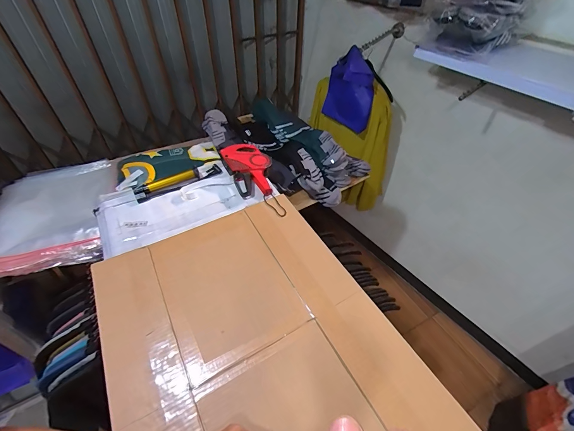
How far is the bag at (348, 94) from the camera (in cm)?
139.7
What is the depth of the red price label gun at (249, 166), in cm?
90.7
